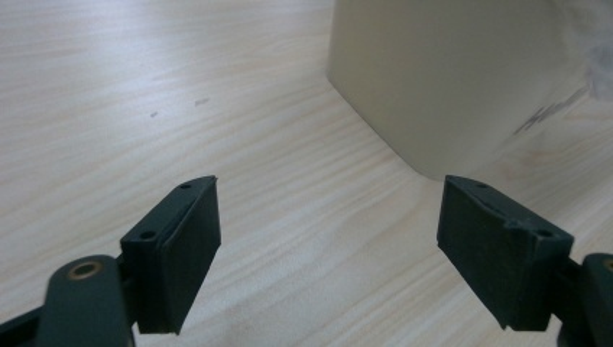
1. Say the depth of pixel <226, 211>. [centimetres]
I'd estimate 17.1 cm.
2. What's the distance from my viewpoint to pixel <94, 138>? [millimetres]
Looks like 190 mm.
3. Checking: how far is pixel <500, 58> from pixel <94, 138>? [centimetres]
Close to 22.2 cm.
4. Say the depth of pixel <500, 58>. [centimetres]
13.4 cm from the camera.
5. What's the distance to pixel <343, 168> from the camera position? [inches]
About 7.8 in.
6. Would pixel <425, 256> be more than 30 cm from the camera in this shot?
No
